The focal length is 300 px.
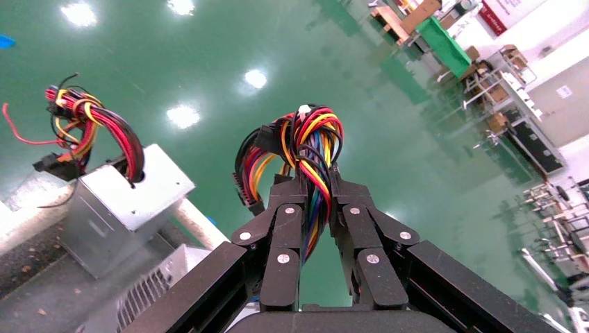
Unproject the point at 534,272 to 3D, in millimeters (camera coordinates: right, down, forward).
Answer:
(2707, 1177, 3411)

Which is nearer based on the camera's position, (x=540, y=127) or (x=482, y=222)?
(x=482, y=222)

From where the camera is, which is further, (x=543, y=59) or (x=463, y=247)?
(x=543, y=59)

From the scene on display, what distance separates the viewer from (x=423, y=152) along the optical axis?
333.7 cm

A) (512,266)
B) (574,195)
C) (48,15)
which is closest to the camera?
(48,15)

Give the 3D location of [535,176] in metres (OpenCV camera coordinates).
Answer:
(4.192, 0.120, 5.269)

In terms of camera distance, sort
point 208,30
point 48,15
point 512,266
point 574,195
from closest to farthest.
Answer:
1. point 48,15
2. point 208,30
3. point 512,266
4. point 574,195

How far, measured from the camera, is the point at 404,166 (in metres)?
2.94

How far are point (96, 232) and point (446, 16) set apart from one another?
17.647 ft

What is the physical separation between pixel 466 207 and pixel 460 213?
222 millimetres

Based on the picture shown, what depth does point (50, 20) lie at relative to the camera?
1.46 meters

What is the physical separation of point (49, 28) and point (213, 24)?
104.3 centimetres

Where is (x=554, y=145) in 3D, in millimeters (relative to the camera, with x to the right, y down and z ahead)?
(4636, -439, 5385)

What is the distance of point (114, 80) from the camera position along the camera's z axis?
1.51m

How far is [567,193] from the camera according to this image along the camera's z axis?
4.63m

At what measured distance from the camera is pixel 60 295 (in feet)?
1.07

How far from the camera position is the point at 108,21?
1.67m

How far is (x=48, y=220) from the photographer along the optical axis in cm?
29.6

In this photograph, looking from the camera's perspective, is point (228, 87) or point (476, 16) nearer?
point (228, 87)

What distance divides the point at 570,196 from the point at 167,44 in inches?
228.87

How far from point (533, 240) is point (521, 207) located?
1.855ft

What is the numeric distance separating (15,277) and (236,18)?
2.51 m

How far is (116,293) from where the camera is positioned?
14.18 inches
